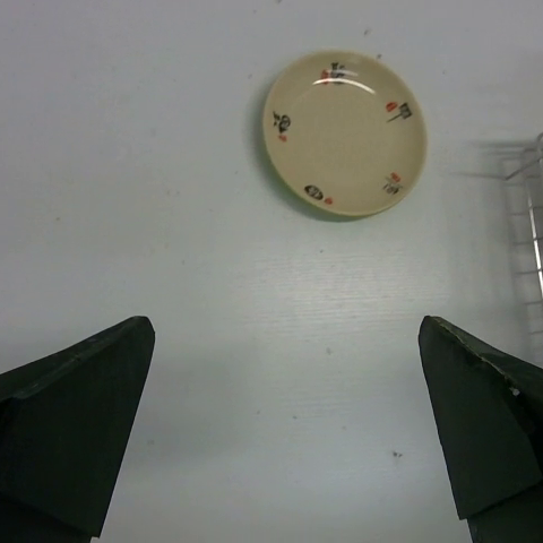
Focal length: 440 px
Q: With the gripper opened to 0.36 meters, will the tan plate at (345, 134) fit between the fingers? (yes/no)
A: Yes
